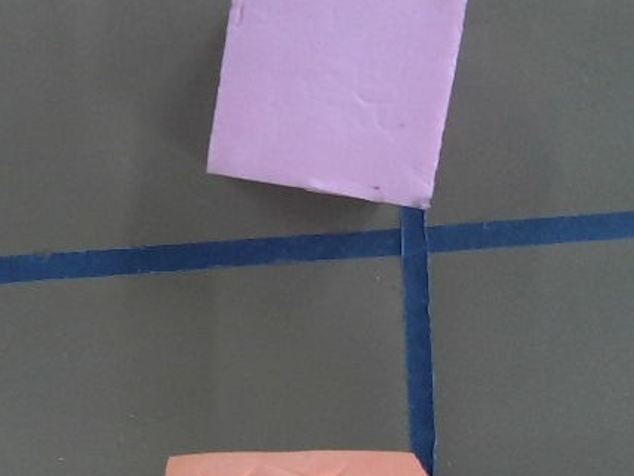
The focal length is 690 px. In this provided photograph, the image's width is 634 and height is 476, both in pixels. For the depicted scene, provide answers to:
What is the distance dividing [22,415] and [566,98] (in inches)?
8.77

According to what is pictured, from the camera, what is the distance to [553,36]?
247mm

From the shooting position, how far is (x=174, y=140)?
0.235m

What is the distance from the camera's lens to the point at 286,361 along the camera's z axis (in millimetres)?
247

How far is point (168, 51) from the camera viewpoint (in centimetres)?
23.2

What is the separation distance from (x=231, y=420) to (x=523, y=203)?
0.130m

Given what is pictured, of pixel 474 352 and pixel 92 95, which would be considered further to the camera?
pixel 474 352

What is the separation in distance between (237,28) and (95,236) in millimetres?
97

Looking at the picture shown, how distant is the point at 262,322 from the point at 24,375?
0.285 ft

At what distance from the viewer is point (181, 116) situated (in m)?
0.234

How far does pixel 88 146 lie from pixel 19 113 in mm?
25

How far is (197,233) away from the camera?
0.239 meters

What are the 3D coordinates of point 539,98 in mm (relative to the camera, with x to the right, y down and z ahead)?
(77, -49, 249)

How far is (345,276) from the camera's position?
9.70 inches

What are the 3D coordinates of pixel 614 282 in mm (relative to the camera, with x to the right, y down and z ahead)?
(107, 16, 258)

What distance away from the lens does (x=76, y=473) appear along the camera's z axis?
0.242 meters

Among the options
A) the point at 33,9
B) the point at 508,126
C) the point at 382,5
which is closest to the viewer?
the point at 382,5

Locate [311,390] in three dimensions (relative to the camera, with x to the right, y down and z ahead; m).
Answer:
(-0.002, 0.055, 0.249)

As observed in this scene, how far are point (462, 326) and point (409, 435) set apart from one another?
0.145 feet

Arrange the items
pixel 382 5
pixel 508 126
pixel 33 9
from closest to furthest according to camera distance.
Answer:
pixel 382 5 → pixel 33 9 → pixel 508 126

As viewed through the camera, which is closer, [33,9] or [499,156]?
[33,9]

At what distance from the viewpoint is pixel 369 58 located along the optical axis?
181 millimetres
